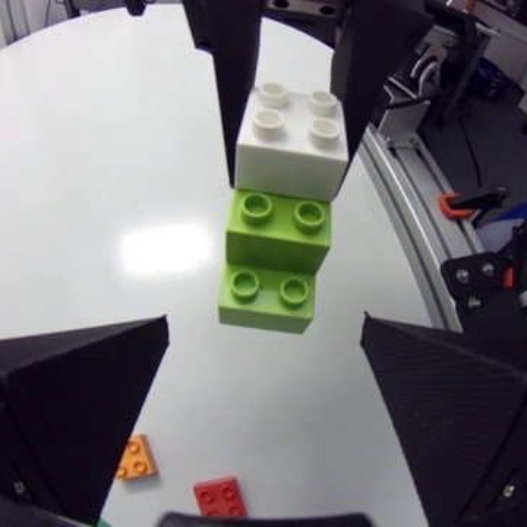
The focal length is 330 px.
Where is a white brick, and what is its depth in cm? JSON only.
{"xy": [293, 158], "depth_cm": 9.0}
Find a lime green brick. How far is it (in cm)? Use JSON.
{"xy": [267, 297], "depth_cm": 10.8}
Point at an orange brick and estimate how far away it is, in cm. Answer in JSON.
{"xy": [136, 466], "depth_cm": 18.3}
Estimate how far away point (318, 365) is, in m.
0.26
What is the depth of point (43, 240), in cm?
28.7
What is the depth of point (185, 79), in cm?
45.8
